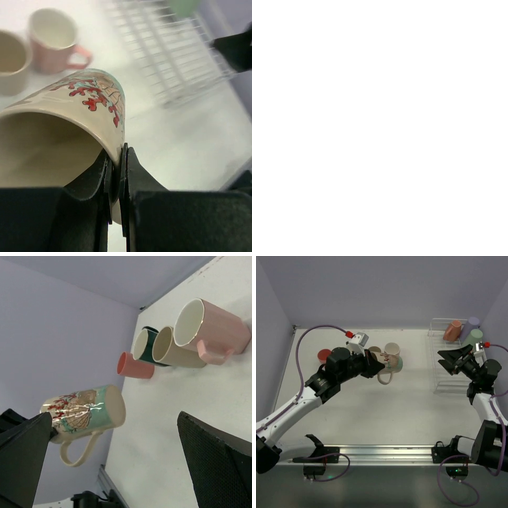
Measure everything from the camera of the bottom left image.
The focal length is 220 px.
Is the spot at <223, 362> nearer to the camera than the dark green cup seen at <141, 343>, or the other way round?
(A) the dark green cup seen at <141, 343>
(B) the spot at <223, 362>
B
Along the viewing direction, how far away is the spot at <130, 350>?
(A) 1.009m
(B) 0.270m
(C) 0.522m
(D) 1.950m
A
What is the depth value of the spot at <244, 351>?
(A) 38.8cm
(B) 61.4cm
A
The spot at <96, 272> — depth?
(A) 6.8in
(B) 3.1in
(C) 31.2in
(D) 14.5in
C
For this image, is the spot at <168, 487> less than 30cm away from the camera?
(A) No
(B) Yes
A
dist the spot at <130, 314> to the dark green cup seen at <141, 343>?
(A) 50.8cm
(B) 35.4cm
A
